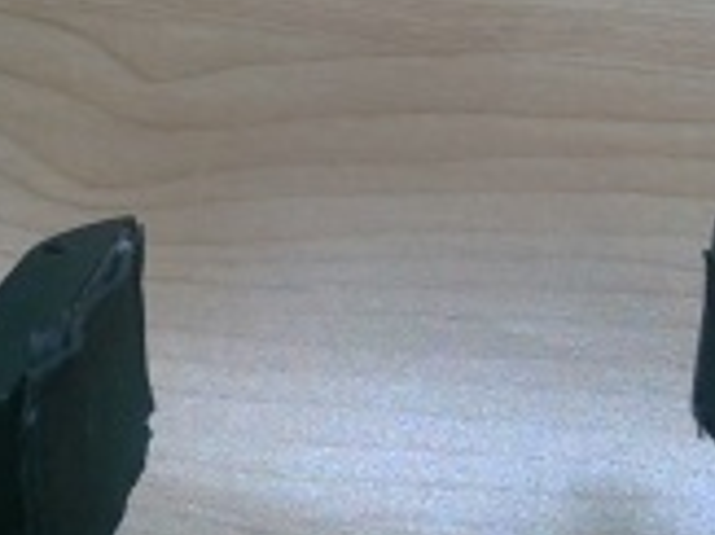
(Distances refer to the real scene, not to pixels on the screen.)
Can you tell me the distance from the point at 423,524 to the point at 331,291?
0.04 metres

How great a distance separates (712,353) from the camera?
96 millimetres

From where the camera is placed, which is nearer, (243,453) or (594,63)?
(243,453)

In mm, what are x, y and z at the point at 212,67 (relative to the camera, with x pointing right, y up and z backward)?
(-28, 39, -185)

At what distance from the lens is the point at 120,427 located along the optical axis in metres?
0.09

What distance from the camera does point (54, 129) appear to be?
18.2 cm

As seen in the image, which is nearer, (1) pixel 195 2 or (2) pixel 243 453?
(2) pixel 243 453

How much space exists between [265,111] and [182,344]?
48mm

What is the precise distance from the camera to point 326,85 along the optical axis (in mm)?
181

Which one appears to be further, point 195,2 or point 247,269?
point 195,2

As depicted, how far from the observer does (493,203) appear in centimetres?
16.7

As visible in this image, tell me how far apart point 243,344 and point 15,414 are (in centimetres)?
9.1

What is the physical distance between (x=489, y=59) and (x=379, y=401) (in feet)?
0.23

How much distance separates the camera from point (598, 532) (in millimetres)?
141

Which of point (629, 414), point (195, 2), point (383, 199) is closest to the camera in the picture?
point (629, 414)

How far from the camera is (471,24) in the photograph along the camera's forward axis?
18.4 centimetres

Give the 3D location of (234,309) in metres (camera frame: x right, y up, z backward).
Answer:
(-0.021, -0.007, -0.162)

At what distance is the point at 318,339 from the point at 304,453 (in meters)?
0.02

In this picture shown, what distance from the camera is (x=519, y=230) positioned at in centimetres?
16.4

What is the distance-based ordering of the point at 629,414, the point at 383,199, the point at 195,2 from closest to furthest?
the point at 629,414
the point at 383,199
the point at 195,2

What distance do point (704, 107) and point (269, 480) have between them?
0.10 meters

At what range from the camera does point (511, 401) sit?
15.1 cm

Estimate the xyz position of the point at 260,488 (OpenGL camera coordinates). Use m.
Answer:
(-0.015, -0.034, -0.148)
